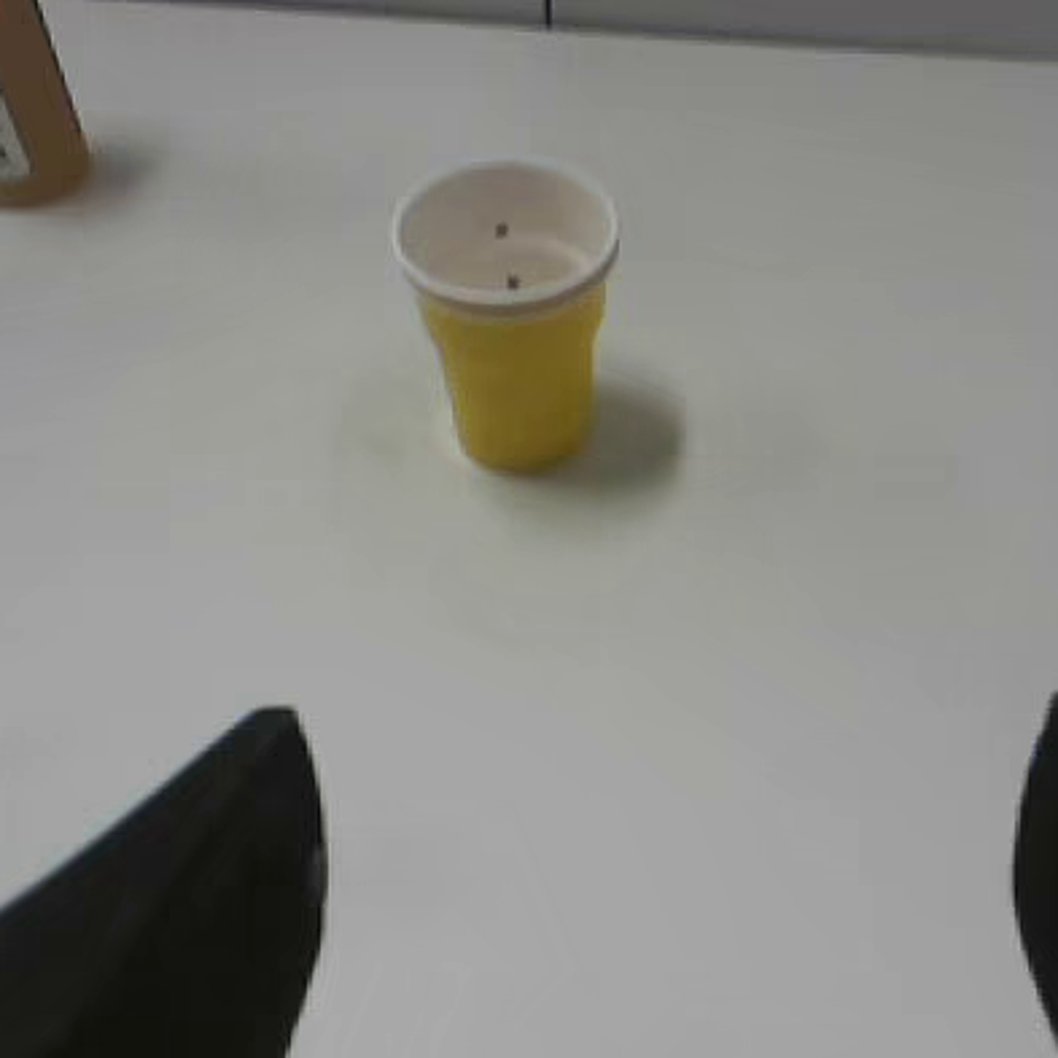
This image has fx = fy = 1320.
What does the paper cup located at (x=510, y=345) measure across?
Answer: 6 centimetres
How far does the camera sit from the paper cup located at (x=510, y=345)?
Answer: 41 centimetres
